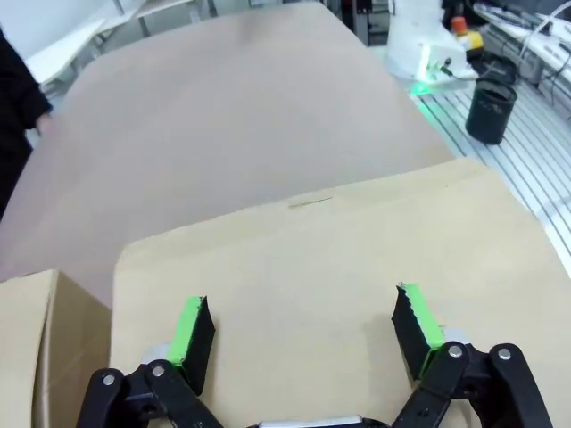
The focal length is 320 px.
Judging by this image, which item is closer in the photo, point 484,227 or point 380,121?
point 484,227

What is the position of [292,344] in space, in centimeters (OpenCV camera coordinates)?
(0.3, 5.4, 13.2)

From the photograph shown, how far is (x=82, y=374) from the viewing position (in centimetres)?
16.4

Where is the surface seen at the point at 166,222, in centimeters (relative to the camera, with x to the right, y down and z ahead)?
(-11.5, 0.4, 30.0)

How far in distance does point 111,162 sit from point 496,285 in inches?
16.47

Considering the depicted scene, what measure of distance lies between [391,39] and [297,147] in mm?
481

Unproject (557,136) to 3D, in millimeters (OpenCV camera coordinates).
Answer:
(573, -173, 492)

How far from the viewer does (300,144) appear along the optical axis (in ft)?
1.111

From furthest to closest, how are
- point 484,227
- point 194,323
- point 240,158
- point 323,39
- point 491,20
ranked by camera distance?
point 491,20 > point 323,39 > point 240,158 > point 484,227 > point 194,323

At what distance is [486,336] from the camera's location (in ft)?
0.392

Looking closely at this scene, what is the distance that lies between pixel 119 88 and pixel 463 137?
2.093 ft

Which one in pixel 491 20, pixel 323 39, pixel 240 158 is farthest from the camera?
pixel 491 20

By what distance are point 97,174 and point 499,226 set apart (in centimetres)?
42.1

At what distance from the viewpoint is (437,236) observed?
16.0cm

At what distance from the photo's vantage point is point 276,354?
12.9 centimetres

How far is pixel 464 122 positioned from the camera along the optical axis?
0.546m

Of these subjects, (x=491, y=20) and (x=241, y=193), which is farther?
(x=491, y=20)

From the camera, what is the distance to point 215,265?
167 millimetres

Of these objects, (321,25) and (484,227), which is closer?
(484,227)

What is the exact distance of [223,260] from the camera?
0.168m

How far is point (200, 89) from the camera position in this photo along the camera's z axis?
0.444m

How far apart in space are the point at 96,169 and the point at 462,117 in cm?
64.1
